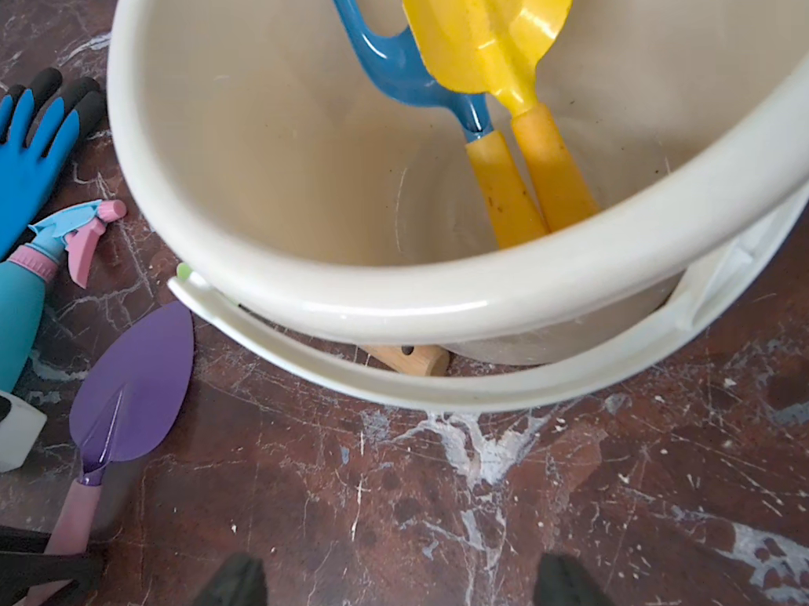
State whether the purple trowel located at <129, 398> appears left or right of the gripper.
left

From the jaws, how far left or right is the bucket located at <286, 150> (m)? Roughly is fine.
0.05 m left

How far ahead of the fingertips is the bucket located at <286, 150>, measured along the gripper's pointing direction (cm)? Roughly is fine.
16 cm

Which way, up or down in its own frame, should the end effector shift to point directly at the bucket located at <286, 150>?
up

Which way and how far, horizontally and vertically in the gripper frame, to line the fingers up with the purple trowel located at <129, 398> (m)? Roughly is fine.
0.17 m left and 0.13 m down

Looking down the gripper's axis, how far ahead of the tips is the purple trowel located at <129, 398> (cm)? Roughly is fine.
20 cm

